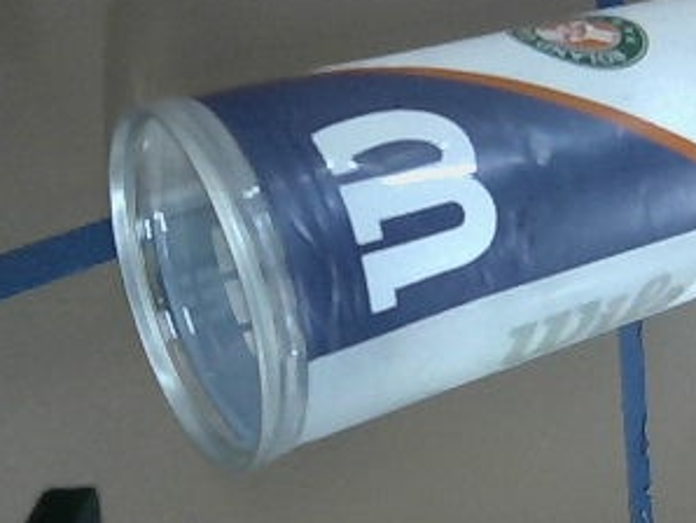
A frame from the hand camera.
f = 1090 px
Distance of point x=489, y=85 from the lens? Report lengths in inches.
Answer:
Around 8.5 in.
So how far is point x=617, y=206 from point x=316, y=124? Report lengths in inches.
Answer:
Estimated: 2.5 in.
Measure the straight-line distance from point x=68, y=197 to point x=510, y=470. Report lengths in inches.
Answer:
I get 6.4 in.
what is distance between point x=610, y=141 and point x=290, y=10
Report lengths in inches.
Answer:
Roughly 3.2 in in a straight line.
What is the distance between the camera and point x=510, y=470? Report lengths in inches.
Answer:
13.0 in.
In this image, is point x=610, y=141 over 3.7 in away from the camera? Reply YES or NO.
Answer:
YES.
